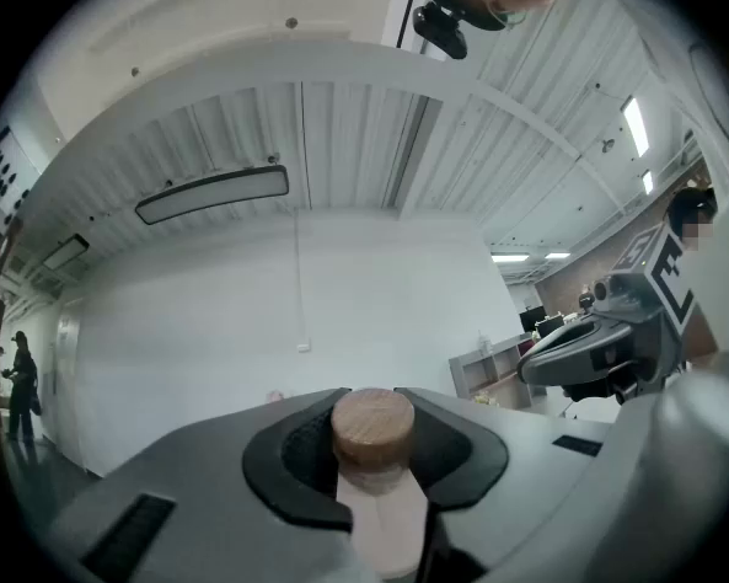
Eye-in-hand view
As the crow flies, the round cork stopper near (375, 423) to the surface at (312, 352) is 1.23 meters.
The 3D distance between the surface at (347, 231) and the surface at (380, 365) comes to 1.19 meters.
The vector from the surface at (496, 206) to the surface at (353, 271) has a length of 2.14 meters.
The surface at (224, 384) and the surface at (365, 145) are 2.06 meters apart.
Checking the surface at (380, 365) against the round cork stopper near (375, 423), the farther from the camera turns out to be the surface at (380, 365).
Seen from the camera, the surface at (353, 271) lies at a depth of 1.50 meters.
When the surface at (496, 206) and the surface at (224, 384) are compared by camera distance, the farther is the surface at (496, 206).
